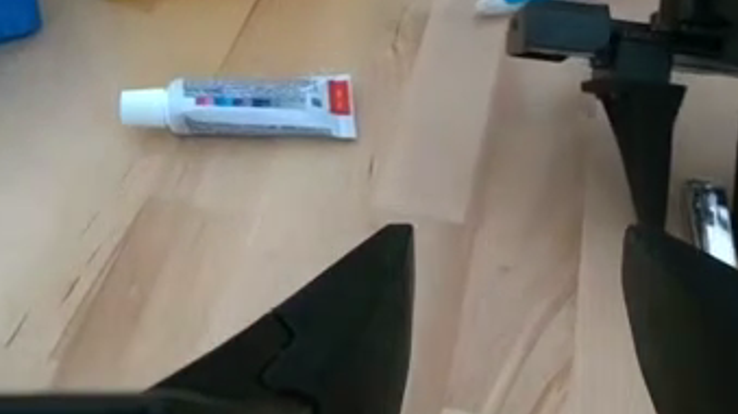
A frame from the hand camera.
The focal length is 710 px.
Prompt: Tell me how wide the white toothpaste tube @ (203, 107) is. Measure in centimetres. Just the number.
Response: 2.5

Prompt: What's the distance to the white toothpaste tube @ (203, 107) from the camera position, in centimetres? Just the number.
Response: 30.5

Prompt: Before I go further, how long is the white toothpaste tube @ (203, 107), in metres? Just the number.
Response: 0.101

